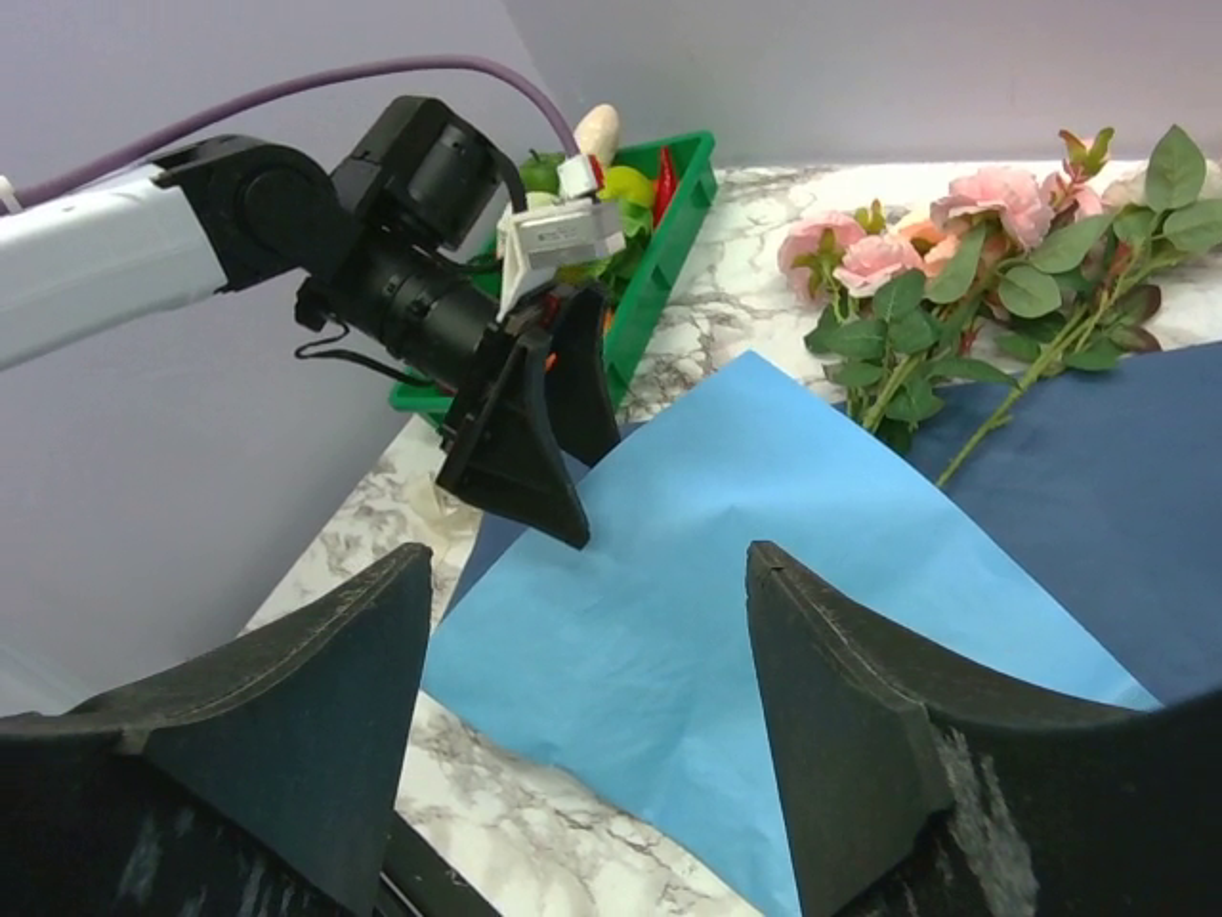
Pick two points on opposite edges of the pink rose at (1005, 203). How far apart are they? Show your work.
Physical size ≈ 6.8 cm
Opposite edges: (949, 189), (1053, 216)
Size in pixels = √((1053 − 949)² + (216 − 189)²) = 107 px
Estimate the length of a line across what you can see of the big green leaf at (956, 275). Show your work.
Physical size ≈ 5.5 cm
Opposite edges: (937, 303), (984, 238)
Size in pixels = √((984 − 937)² + (303 − 238)²) = 80 px
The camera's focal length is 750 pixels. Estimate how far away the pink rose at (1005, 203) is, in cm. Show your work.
Depth = focal length × physical size / size in pixels = 750 × 6.8 / 107 = 47.7 cm
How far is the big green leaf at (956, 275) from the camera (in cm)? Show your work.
Depth = focal length × physical size / size in pixels = 750 × 5.5 / 80 = 51.6 cm
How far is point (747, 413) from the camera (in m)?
0.428
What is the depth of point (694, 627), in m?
0.430
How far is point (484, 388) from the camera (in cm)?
36.5
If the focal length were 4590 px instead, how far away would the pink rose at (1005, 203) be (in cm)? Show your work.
Depth = focal length × physical size / size in pixels = 4590 × 6.8 / 107 = 291.7 cm
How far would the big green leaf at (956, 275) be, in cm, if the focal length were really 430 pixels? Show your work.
Depth = focal length × physical size / size in pixels = 430 × 5.5 / 80 = 29.6 cm
